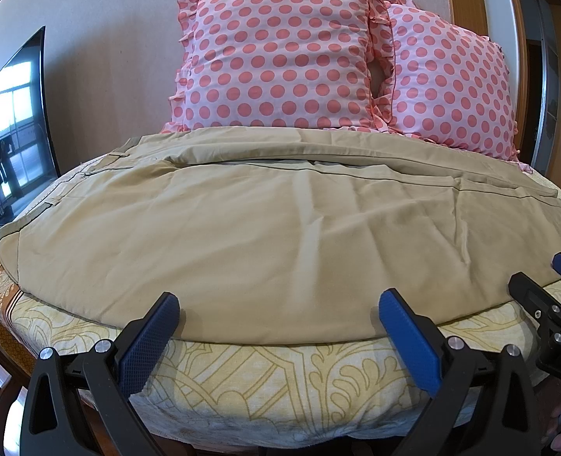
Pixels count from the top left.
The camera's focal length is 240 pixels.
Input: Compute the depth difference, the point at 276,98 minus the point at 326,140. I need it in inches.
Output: 2.3 inches farther.
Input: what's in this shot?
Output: A tan cloth lies over a patterned padded surface with polka-dot pillows behind it and black gripper fingers with blue pads in front.
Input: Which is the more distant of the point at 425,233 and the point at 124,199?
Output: That would be the point at 124,199.
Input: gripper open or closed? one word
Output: Open
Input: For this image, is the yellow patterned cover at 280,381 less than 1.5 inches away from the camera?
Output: no
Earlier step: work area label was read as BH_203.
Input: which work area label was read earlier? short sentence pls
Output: The work area label was BH_203.
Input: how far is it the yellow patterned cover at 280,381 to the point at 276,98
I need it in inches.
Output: I'd say 18.0 inches.
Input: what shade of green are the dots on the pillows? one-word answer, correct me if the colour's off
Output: Pink
